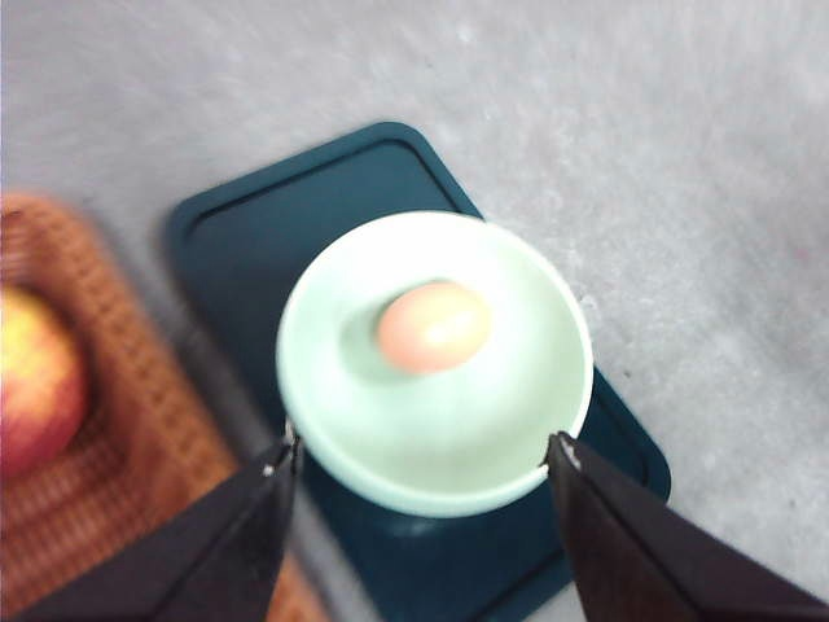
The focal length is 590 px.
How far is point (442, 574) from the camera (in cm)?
27.6
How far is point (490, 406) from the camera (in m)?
0.300
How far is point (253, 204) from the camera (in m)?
0.334
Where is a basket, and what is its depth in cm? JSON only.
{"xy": [148, 452], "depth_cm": 23.8}
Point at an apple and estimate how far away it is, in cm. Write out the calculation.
Position in the image: (44, 376)
Edge pixels: (44, 302), (44, 460)
Size in pixels = 460 - 302 = 158 px
Actual size ≈ 6.3 cm
Depth = focal length · actual size / size in pixels = 590 · 6.3 / 158 = 23.5 cm
